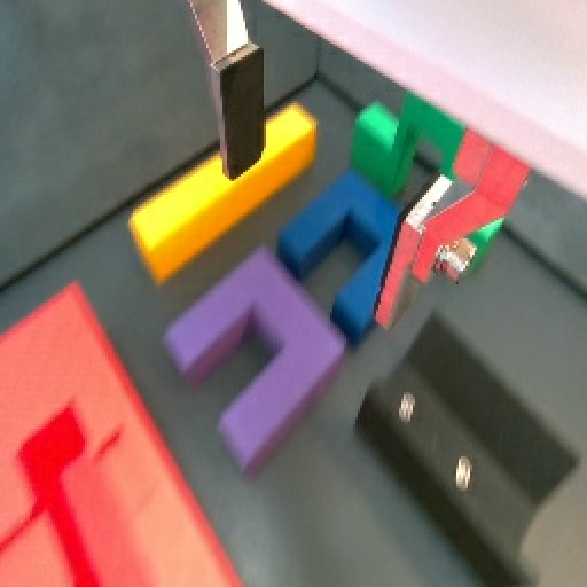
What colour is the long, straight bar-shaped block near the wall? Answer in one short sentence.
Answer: The long, straight block is yellow.
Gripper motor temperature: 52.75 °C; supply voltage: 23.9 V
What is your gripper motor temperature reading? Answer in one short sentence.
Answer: My gripper motor temperature reads 52.75 °C.
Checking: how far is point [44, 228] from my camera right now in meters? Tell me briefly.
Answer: Maybe 0.328 m.
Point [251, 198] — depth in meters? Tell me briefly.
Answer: The depth is 0.363 m.
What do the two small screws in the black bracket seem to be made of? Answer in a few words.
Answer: Shiny silver metal
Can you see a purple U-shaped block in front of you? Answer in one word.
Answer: Yes
